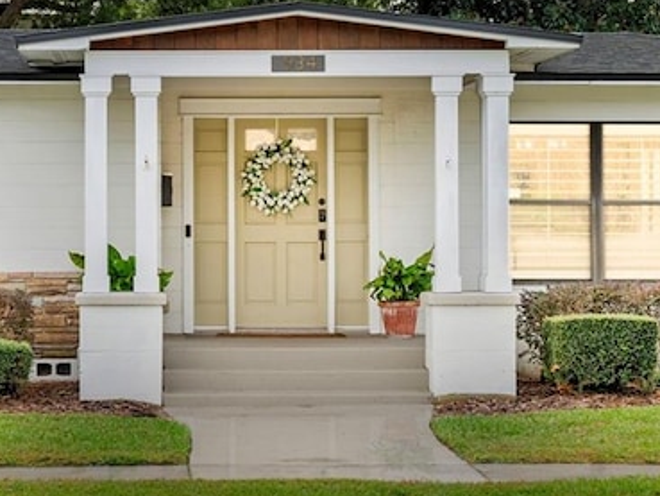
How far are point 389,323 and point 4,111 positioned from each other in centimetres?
478

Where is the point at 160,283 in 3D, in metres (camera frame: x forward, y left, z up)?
(17.40, 1.75, -0.37)

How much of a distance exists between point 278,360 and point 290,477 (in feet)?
17.2

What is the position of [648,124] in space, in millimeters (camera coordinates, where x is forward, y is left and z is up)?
(19134, -3495, 1379)

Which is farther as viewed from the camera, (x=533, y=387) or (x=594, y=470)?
(x=533, y=387)

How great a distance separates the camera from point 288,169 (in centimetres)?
1907

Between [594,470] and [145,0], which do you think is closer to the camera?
[594,470]

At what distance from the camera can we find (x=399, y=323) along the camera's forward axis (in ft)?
60.9

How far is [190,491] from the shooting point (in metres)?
11.5

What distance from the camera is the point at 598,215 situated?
62.8ft

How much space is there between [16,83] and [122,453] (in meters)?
6.21

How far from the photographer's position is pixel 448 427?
14.7 meters

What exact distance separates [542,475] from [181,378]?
547cm

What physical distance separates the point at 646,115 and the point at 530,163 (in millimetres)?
1361

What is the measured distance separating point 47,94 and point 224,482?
758cm

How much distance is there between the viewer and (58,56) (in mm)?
16913

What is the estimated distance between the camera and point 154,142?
17.3 m

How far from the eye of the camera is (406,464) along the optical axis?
13081mm

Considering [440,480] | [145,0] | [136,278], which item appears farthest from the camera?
[145,0]

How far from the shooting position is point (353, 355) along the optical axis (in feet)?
58.1

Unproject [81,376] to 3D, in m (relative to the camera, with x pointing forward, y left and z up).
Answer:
(16.34, 2.41, -1.25)

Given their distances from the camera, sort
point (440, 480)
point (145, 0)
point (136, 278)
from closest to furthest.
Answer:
point (440, 480) → point (136, 278) → point (145, 0)
